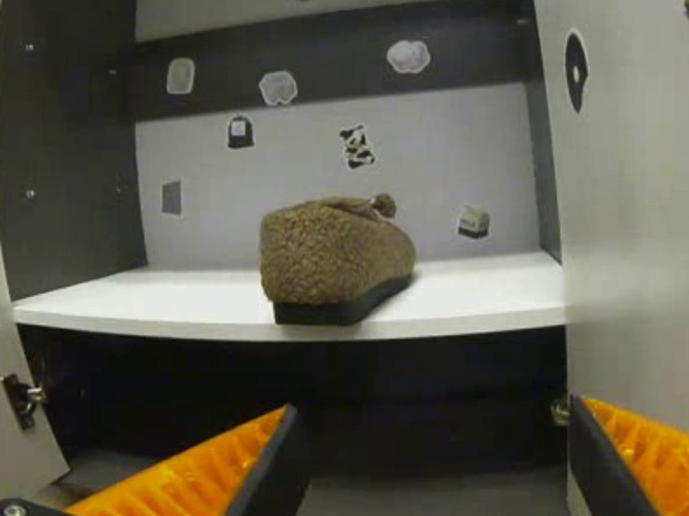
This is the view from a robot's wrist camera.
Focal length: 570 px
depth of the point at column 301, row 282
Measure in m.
0.349 m.
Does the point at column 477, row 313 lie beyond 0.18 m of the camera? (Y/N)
Y.
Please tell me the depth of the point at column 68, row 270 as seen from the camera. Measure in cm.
57.2 cm.
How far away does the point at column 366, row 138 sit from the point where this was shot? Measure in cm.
65.5 cm.
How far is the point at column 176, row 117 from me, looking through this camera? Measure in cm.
69.2 cm.
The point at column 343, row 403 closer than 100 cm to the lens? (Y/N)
Y.
